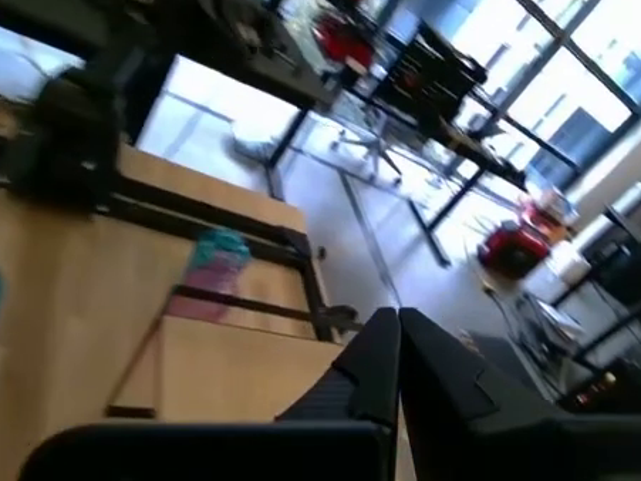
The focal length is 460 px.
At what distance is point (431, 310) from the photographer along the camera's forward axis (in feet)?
8.816

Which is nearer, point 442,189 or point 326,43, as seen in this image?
point 326,43

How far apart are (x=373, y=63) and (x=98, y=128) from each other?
2290 millimetres

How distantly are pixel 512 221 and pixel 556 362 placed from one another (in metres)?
1.167

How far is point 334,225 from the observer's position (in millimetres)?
2849

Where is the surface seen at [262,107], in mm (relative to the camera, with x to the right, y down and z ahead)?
(-424, -988, 3486)

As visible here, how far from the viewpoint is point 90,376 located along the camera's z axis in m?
0.467

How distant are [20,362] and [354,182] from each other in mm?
3137

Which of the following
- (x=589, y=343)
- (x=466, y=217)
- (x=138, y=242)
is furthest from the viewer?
(x=466, y=217)

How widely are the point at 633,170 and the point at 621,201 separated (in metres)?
0.333

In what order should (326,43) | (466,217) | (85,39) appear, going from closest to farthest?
(85,39) → (326,43) → (466,217)

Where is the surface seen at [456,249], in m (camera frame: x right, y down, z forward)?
(1.077, 0.073, 3.553)

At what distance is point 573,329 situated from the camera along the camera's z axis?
322.1cm

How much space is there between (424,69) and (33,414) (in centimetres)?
222.4

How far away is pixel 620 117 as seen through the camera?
14.732 ft

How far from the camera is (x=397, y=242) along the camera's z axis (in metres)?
3.129

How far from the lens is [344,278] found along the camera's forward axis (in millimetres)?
2476

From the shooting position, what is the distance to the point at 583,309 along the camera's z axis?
12.151ft

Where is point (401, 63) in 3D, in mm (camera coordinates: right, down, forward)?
(399, -863, 2233)

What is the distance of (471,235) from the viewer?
3.926 metres

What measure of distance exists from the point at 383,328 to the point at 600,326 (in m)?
4.248

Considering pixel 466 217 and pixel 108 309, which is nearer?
pixel 108 309

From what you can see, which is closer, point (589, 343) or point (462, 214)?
point (589, 343)
